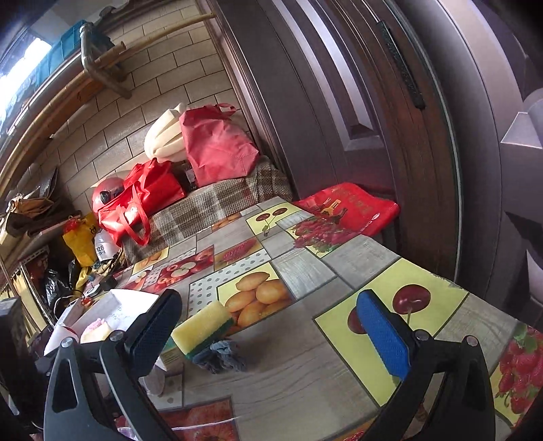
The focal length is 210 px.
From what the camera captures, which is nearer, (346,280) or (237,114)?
(346,280)

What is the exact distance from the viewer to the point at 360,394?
0.346 feet

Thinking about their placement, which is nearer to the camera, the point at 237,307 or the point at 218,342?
the point at 218,342

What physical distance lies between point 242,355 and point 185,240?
517mm

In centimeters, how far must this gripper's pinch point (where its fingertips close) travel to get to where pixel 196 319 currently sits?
8.5

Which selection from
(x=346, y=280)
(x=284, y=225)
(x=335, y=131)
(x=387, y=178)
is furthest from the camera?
(x=335, y=131)

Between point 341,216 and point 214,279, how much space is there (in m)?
0.430

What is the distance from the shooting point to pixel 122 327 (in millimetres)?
294

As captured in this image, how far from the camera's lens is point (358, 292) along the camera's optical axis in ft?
0.661

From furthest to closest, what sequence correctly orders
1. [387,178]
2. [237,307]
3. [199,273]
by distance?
[387,178], [199,273], [237,307]

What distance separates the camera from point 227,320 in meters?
0.174

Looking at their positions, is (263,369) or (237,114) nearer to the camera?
(263,369)

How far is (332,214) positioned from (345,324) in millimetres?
515

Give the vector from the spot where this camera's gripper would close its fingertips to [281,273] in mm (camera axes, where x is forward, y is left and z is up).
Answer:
(166, -17, -26)

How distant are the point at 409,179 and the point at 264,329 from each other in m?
0.311

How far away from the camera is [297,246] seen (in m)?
0.346

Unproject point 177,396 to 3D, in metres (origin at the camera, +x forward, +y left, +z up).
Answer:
(0.149, 0.094, -0.172)

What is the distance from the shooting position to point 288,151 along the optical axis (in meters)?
0.735

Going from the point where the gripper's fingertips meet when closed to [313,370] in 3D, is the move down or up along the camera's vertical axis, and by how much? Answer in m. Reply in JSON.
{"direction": "down", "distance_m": 0.080}

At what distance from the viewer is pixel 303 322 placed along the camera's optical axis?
0.199 metres

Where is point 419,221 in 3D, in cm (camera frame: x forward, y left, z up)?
(29.2, -25.9, 1.6)

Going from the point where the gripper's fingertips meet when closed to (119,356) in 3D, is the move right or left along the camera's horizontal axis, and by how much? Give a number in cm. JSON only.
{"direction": "left", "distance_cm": 5.5}

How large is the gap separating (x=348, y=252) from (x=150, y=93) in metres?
1.251

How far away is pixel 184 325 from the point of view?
0.158 metres

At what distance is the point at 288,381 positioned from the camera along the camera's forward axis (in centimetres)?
14.1

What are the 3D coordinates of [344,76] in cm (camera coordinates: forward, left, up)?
(44.9, -21.4, 43.7)

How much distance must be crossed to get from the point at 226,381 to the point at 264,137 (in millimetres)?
837
